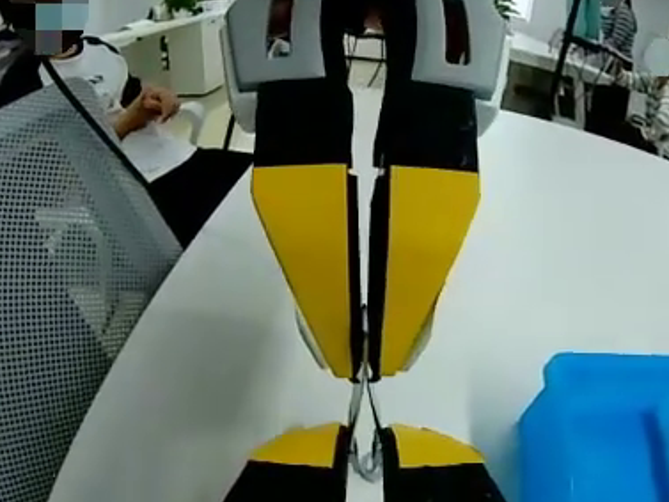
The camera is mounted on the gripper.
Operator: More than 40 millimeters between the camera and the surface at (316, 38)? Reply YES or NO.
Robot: YES.
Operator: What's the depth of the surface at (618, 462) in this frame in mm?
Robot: 140
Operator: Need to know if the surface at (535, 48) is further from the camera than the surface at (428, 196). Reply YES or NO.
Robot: YES.
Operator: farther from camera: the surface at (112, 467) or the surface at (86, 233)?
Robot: surface at (86, 233)
